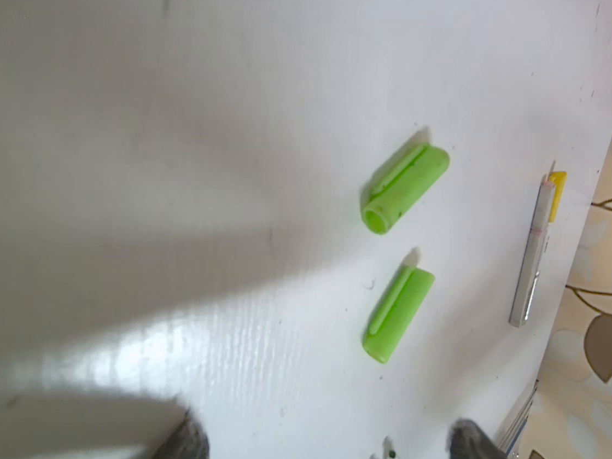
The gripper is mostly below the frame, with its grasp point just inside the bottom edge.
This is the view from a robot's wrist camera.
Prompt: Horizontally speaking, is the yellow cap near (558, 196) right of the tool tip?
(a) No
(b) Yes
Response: (b)

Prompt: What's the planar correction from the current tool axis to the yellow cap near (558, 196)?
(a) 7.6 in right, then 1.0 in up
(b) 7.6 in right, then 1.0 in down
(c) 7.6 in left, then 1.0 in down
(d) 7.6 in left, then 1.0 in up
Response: (b)

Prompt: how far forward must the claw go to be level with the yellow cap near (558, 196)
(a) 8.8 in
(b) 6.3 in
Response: (a)

